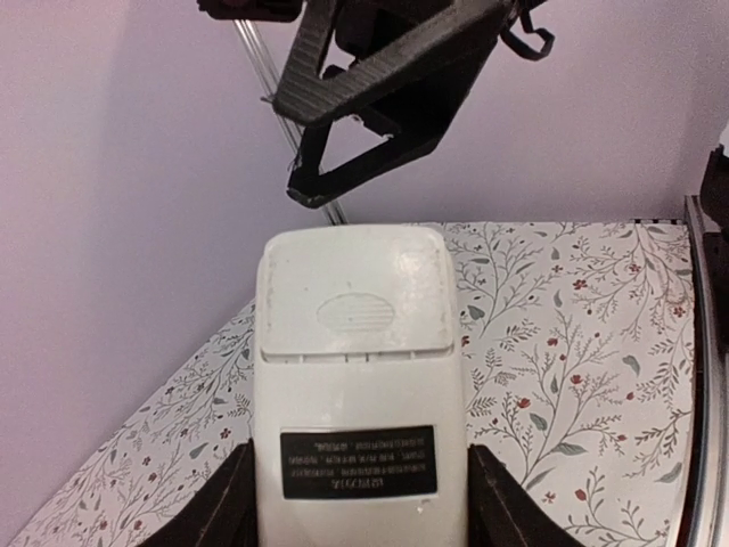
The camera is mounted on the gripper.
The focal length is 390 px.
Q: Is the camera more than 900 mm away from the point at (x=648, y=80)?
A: Nope.
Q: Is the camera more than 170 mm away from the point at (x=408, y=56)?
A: Nope.
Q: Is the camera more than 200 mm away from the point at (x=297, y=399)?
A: Nope.
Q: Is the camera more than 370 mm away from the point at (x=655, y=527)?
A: Nope.
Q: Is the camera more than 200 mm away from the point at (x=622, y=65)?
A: Yep.
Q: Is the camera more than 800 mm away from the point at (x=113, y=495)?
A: Nope.
